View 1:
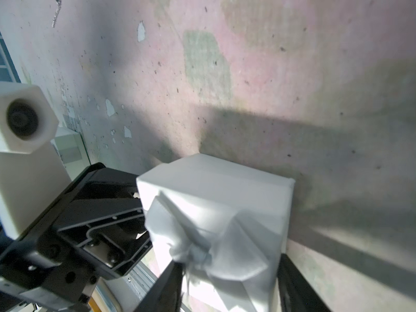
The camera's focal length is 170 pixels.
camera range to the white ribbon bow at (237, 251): 0.07 meters
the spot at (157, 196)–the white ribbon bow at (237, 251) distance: 0.05 meters
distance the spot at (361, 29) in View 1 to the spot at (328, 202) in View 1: 0.07 meters
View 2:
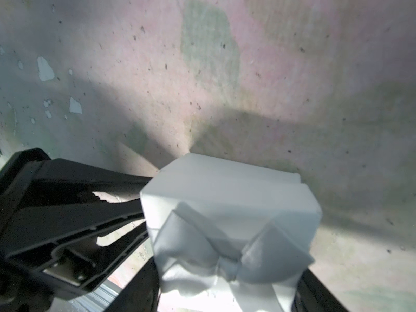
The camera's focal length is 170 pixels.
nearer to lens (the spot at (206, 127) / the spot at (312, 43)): the spot at (312, 43)
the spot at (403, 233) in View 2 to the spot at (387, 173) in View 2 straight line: 0.03 meters
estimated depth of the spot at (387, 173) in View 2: 0.08 meters
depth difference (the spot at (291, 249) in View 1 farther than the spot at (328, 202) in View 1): 0.02 meters
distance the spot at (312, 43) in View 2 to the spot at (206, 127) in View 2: 0.07 meters
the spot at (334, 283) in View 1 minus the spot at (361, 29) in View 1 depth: 0.03 meters
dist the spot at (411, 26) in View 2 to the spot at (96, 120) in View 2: 0.19 meters
